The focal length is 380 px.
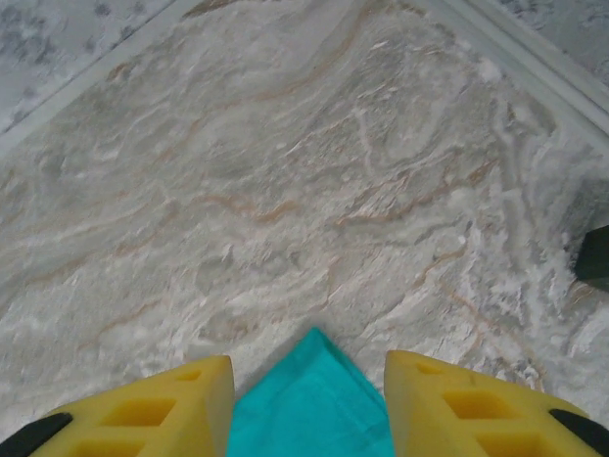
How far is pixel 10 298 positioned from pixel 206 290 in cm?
14.6

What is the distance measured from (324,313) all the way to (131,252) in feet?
0.466

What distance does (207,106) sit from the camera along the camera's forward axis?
0.289 metres

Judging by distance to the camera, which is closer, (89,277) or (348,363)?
(348,363)

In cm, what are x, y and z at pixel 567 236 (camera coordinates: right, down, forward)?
(16.7, 0.5, 24.0)

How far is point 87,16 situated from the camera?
29.8cm

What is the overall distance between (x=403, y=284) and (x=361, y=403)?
0.254 feet

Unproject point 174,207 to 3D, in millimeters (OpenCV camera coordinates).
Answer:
(-93, -15, 273)

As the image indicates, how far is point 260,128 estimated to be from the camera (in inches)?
11.01

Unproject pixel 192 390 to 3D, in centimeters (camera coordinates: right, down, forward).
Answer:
(-2.1, 3.1, 7.2)

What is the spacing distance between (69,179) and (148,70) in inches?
4.13

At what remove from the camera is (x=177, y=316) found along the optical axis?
256 mm

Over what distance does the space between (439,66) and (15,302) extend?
1.146 ft

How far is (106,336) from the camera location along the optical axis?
0.848 feet

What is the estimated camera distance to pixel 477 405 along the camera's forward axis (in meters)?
0.072

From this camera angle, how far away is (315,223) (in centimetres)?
26.0

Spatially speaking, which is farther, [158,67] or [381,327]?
[158,67]

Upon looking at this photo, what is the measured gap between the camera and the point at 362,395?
23.2cm

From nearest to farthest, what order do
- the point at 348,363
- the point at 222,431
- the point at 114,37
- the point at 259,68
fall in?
the point at 222,431, the point at 348,363, the point at 259,68, the point at 114,37

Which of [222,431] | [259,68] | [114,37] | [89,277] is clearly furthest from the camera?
[114,37]

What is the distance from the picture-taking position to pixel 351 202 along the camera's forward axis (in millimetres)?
260

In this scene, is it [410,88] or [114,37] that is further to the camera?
[114,37]

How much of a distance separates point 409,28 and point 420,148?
0.097 metres
